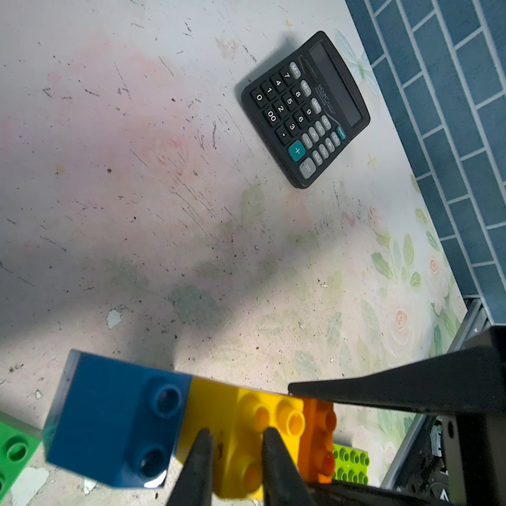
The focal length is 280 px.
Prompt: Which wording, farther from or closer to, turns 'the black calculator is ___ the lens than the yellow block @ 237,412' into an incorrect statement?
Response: Closer to

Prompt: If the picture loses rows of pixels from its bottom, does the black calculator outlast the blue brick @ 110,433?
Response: Yes

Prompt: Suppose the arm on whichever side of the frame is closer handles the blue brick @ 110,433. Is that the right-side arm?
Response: No

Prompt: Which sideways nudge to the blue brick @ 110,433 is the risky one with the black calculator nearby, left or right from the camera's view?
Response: Right

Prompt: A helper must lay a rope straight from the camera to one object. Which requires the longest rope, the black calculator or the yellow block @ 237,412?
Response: The black calculator

